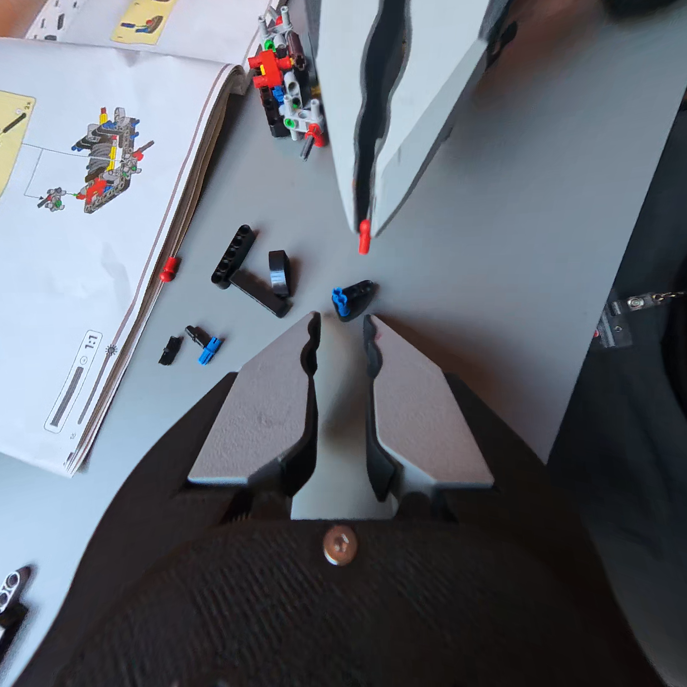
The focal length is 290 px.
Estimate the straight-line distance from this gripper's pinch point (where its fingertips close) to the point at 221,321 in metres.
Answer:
0.07

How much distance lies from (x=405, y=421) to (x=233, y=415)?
0.05 meters

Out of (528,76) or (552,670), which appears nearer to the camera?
(552,670)

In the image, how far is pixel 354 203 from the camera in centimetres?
11.9

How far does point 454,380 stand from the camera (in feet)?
0.30

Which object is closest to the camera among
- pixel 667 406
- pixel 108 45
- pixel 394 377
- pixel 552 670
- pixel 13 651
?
pixel 552 670

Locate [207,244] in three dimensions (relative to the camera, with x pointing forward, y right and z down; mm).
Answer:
(175, -82, -60)

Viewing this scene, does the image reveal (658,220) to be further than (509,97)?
Yes

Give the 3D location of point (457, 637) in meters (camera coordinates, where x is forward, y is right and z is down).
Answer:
(0.040, 0.016, 0.041)

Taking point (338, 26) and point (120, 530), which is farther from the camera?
point (338, 26)

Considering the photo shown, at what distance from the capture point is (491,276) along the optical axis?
15.6 cm

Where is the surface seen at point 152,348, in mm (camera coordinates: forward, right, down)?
(162, -107, 3)

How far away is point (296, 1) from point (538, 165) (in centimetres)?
22.0

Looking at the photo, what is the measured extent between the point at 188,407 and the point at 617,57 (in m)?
0.33

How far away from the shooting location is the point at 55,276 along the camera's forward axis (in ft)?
0.56

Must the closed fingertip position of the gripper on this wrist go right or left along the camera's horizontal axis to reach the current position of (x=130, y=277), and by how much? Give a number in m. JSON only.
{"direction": "left", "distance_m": 0.123}

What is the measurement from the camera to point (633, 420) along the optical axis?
0.24 m

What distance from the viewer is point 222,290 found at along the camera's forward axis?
6.56 inches

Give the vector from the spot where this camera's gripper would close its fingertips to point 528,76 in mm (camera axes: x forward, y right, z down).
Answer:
(32, 119, -155)

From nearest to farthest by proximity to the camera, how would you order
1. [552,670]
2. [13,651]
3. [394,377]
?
1. [552,670]
2. [394,377]
3. [13,651]

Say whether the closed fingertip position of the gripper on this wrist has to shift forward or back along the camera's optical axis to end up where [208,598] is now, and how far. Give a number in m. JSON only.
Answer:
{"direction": "back", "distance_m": 0.108}

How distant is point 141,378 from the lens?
15.8 centimetres

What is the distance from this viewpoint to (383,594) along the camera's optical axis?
4.4 cm

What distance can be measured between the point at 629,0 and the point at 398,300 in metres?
0.25

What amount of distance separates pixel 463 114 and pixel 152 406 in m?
0.25

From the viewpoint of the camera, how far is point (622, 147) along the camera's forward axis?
167 millimetres

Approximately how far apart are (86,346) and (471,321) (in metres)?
0.21
